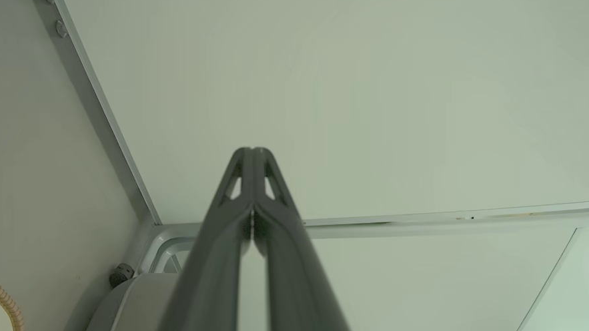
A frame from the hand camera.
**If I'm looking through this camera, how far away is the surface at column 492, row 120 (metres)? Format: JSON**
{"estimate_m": 0.725}

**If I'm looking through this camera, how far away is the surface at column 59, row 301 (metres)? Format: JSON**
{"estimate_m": 0.604}

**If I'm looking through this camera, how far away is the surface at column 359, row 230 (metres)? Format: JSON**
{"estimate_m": 0.928}

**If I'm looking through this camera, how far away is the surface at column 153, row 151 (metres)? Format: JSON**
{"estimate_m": 0.760}

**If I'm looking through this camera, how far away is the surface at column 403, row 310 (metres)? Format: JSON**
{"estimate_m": 1.165}

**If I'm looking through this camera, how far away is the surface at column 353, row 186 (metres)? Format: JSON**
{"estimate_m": 0.846}

